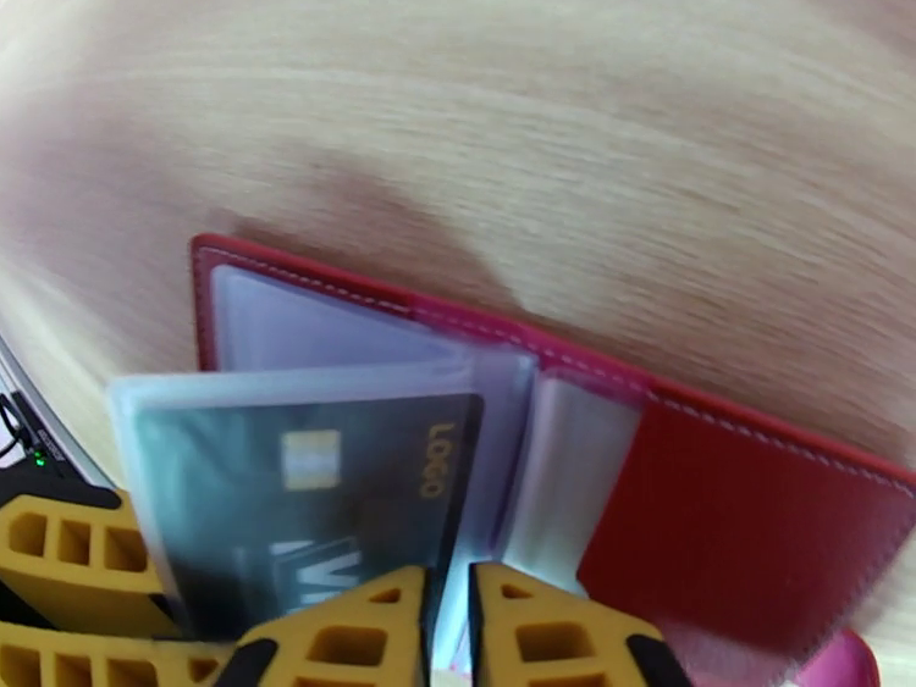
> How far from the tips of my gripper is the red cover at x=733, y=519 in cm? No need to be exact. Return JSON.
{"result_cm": 5}
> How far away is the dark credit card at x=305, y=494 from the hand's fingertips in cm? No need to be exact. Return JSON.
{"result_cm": 4}
